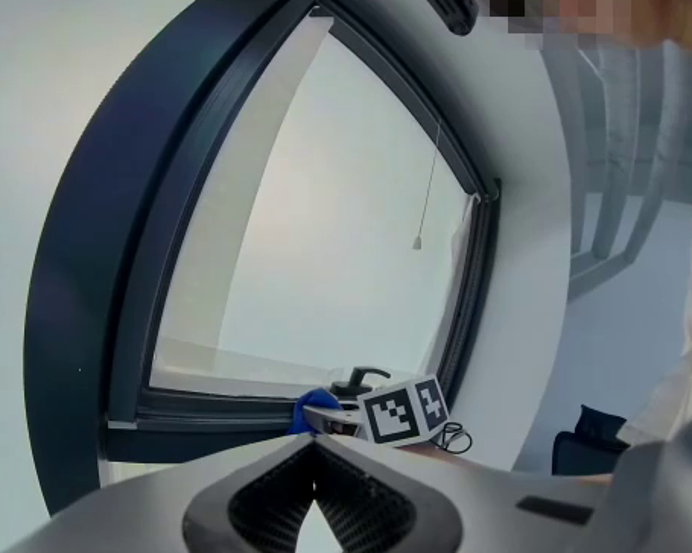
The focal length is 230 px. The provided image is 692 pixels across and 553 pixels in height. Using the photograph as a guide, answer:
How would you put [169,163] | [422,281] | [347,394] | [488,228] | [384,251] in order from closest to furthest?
[169,163]
[347,394]
[384,251]
[422,281]
[488,228]

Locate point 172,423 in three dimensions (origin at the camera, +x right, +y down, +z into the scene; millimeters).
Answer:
(-196, 162, 180)

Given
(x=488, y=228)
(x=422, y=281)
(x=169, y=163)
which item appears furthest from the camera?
(x=488, y=228)

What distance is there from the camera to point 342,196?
438mm

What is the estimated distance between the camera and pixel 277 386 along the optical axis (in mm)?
346

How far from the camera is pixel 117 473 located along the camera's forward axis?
0.507ft

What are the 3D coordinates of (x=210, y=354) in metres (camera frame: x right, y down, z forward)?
(-0.196, 0.110, 0.283)

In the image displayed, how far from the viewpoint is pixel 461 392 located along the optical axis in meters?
0.670

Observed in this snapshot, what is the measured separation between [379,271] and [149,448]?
511 millimetres

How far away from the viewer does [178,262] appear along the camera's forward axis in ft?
0.832

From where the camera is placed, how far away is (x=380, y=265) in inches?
20.37

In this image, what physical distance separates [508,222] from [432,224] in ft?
1.199

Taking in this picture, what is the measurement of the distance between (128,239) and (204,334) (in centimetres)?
17.7

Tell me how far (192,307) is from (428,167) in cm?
67.1

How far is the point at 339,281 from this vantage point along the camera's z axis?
44.2 cm

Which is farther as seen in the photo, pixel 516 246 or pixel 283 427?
pixel 516 246

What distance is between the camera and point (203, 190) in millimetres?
273

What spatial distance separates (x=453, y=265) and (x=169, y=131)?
30.74 inches

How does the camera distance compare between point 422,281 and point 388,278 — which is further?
point 422,281

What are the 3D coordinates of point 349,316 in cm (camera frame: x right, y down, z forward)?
(0.7, 8.2, 46.4)

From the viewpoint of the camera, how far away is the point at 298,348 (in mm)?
388

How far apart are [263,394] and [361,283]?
0.288m
